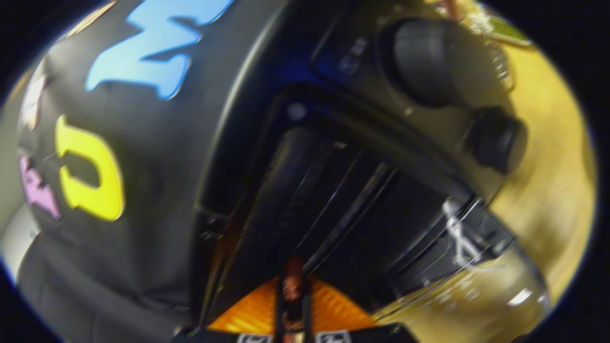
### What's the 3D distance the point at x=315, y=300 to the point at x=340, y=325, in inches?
1.0 in

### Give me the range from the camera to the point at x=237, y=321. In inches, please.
2.6 in

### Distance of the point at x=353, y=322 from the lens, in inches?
2.7 in

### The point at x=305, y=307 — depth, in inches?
3.3 in

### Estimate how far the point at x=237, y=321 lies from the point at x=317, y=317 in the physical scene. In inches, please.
1.6 in

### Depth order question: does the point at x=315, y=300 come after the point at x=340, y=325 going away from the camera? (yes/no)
yes

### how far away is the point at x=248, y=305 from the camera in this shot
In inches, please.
3.3 in

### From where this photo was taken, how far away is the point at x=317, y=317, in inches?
2.9 in

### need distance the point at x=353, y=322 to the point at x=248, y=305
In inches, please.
2.2 in

